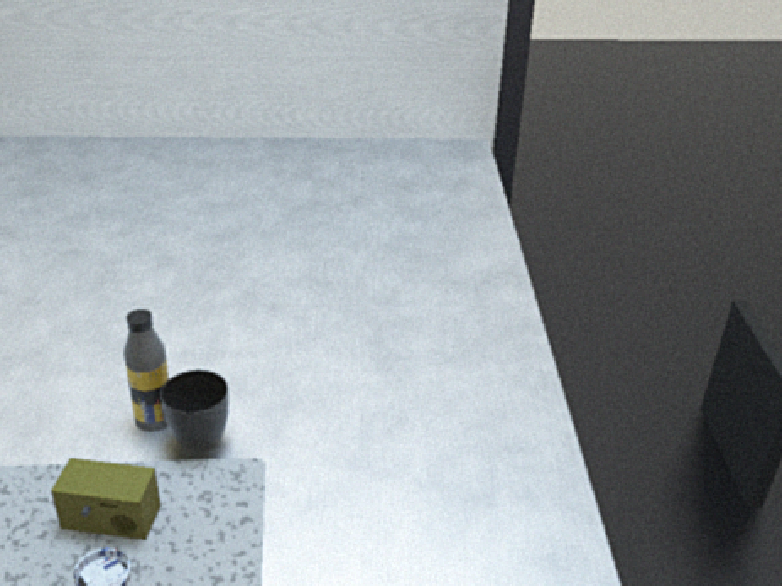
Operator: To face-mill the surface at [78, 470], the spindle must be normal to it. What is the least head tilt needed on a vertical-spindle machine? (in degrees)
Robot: Approx. 0°
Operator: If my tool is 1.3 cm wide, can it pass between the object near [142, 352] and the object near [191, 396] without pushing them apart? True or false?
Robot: False
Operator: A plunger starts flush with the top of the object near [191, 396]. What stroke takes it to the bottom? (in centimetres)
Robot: Approx. 7.0 cm
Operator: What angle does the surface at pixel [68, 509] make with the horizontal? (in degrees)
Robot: Approx. 90°
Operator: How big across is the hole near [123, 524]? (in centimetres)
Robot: Approx. 3.0 cm
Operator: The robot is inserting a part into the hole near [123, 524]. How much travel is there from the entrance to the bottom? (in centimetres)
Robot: Approx. 1.2 cm
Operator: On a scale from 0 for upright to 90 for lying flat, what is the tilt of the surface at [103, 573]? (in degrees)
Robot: Approx. 90°
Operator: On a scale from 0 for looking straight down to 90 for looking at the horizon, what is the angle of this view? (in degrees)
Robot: Approx. 56°
